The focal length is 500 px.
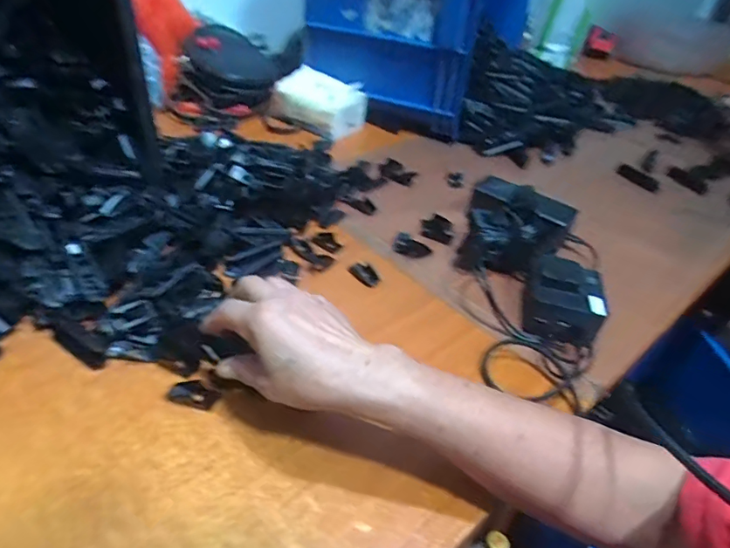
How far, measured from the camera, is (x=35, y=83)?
56.7 centimetres

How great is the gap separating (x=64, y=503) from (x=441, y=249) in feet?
1.46

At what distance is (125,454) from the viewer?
14.62 inches

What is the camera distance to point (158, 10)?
2.815ft

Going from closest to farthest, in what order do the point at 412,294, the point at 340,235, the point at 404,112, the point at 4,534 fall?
the point at 4,534 → the point at 412,294 → the point at 340,235 → the point at 404,112

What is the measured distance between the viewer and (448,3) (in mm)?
776

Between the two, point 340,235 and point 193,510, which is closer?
point 193,510

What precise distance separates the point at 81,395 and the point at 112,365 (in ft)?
0.12

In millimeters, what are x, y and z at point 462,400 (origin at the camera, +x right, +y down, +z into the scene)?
(64, 84, 327)

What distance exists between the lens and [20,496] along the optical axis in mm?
340

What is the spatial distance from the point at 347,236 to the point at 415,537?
1.160 ft

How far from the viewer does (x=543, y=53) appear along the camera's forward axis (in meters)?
1.44

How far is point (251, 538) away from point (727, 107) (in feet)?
3.69

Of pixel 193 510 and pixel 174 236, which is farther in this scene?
pixel 174 236

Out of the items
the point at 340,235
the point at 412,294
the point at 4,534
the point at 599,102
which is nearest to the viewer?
the point at 4,534

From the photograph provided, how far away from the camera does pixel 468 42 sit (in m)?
0.80

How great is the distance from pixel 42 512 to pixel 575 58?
1.76m

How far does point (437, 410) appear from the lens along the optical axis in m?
0.32

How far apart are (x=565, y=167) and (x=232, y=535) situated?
0.79 metres

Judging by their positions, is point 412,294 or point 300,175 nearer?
point 412,294

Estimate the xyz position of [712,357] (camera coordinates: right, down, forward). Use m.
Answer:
(0.685, 0.165, 0.979)

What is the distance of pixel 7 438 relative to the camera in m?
0.37

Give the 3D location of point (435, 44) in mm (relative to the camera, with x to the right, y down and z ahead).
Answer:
(115, -375, 810)
